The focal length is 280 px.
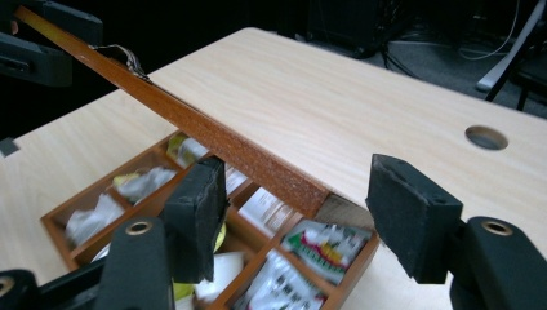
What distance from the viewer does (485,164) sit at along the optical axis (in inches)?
13.44

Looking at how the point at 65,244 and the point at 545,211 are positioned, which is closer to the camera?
the point at 65,244

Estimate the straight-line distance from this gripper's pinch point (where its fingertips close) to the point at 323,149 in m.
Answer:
0.272

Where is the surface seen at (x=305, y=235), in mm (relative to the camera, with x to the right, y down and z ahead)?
(28, 70, 243)

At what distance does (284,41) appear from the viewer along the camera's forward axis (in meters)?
0.613

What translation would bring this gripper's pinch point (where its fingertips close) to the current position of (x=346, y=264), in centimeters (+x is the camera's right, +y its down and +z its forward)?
(5.0, 8.1, 11.1)

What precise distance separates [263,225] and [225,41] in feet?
1.653

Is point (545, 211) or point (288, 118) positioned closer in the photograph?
point (545, 211)

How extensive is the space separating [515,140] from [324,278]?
0.339m

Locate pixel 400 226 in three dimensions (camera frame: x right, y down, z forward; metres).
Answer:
(0.036, 0.020, 0.079)

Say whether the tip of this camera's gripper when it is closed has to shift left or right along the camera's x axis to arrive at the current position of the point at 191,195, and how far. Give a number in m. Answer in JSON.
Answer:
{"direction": "left", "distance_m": 0.029}

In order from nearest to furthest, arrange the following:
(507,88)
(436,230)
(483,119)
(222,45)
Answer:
(436,230) → (483,119) → (222,45) → (507,88)

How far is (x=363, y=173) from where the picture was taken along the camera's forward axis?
345 millimetres

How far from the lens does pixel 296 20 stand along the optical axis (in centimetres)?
179.0

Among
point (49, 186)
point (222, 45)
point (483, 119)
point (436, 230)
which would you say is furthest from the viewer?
point (222, 45)

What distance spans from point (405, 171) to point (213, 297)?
7.29 inches

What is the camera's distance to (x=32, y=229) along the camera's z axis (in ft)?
1.059

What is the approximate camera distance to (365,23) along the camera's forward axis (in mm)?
1594

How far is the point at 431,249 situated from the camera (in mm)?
70

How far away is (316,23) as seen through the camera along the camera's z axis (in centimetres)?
178.0

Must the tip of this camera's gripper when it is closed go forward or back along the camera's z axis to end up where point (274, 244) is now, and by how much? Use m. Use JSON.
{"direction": "forward", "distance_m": 0.120}

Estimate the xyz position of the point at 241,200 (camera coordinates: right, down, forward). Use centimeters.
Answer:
(-3.1, 4.6, 27.8)

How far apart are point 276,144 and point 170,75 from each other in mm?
292

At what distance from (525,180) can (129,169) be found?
1.488ft

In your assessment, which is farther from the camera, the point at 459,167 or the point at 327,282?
the point at 459,167

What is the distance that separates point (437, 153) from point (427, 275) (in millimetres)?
337

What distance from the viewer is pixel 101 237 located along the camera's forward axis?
25.3cm
